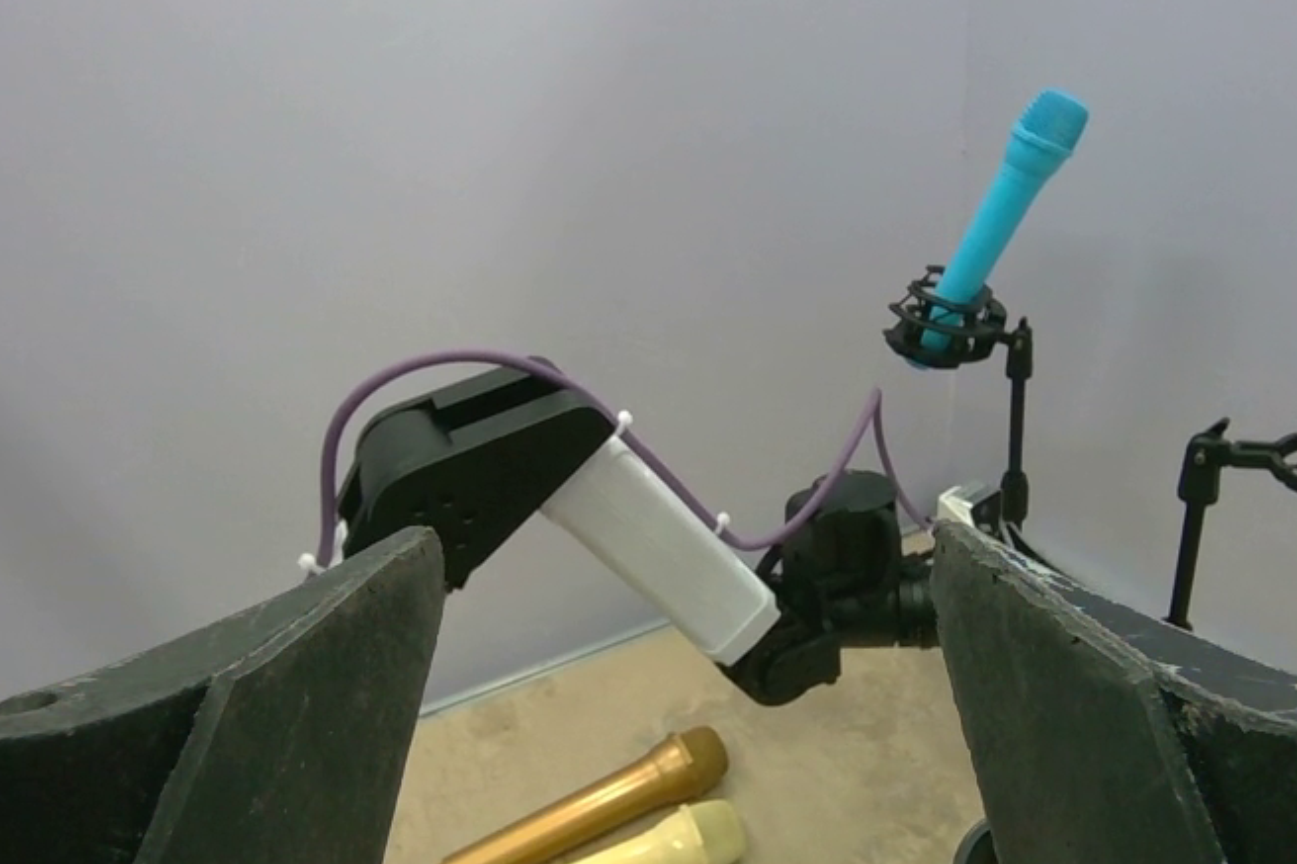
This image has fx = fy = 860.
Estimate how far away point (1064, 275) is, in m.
0.804
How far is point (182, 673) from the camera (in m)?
0.085
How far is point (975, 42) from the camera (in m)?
0.827
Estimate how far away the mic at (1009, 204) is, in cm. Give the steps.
Actual span ≈ 16.5 cm
Edge pixels: (962, 300), (1065, 94)
Apparent span = √((1065 - 962)² + (300 - 94)²) = 230 px
Depth = focal length × actual span / apparent span = 860 × 16.5 / 230 = 61.7 cm
